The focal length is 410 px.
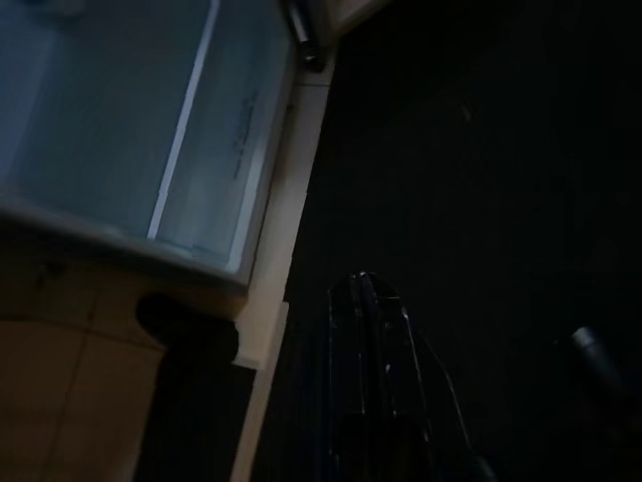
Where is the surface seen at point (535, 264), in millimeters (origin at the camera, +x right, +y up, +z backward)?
(346, -41, -672)

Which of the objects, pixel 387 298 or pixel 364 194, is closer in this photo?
pixel 387 298

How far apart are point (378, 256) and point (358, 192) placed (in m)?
0.12

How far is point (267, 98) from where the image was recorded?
27.51 inches

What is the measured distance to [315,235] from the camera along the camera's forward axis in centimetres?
75.7

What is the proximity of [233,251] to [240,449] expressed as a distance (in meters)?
0.35

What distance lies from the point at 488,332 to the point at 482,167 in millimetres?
285

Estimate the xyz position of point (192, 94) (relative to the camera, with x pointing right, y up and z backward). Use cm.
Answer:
(-16.9, 18.4, -52.3)

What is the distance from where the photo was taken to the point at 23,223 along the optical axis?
13.48 inches

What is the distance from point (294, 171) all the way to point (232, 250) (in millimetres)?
197

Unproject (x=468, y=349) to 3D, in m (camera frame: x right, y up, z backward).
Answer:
(0.236, -0.180, -0.669)

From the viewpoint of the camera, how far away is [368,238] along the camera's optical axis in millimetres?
739

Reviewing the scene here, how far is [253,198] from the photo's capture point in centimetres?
69.3

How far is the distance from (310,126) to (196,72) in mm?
288

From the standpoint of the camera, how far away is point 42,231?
1.167ft

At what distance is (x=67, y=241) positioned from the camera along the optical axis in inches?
14.72

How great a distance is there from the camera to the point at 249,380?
73.4cm

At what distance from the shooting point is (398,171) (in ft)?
2.47

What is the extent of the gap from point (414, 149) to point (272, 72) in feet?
0.94
